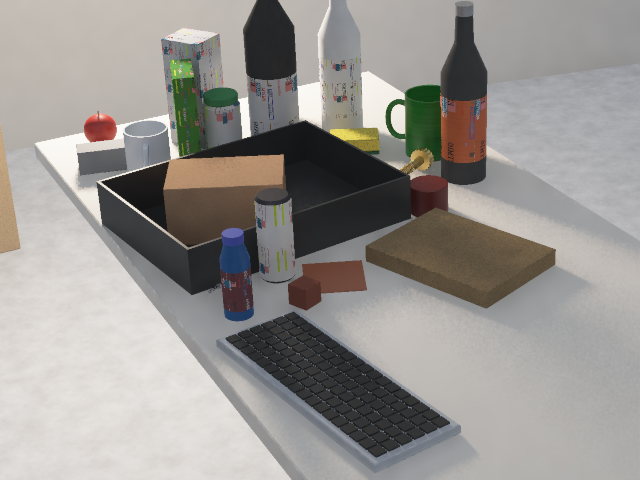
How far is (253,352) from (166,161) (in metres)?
0.534

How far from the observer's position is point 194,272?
1.969 metres

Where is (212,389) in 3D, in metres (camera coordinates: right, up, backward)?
(-0.258, -0.359, -3.272)

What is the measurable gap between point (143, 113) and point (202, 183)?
2681mm

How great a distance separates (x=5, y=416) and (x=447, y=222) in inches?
59.94

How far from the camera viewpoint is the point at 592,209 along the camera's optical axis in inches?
159.27

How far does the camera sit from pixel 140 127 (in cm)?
236.4

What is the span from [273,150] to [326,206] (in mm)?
310

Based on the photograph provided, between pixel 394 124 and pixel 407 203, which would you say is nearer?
pixel 407 203

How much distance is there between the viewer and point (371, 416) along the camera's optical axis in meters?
1.658

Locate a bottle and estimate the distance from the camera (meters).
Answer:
[463, 105], 2.211 meters

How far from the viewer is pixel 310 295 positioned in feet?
6.310

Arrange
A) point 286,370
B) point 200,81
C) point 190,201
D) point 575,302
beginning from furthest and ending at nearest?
point 200,81 > point 190,201 > point 575,302 > point 286,370

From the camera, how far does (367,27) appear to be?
15.691 ft

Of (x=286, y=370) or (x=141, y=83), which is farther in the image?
(x=141, y=83)

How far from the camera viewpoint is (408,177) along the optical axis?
2.138 m

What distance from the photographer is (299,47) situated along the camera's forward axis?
4.751 metres

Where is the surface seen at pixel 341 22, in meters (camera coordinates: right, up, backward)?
(0.038, 0.381, -2.387)
